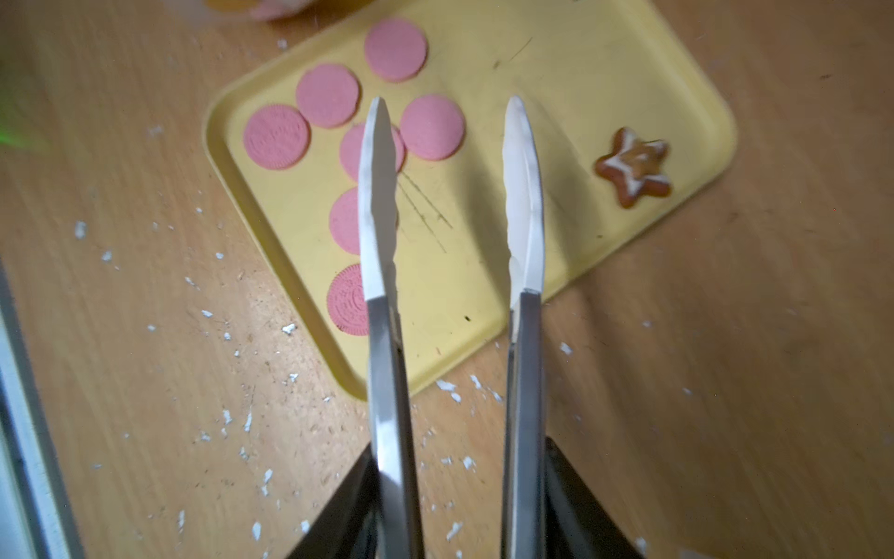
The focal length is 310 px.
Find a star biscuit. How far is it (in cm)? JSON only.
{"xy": [635, 164], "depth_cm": 20.2}
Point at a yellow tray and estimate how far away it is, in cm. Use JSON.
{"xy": [580, 58], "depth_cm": 22.4}
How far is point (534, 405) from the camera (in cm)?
7.0
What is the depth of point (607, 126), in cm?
21.9
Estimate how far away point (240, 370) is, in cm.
19.7
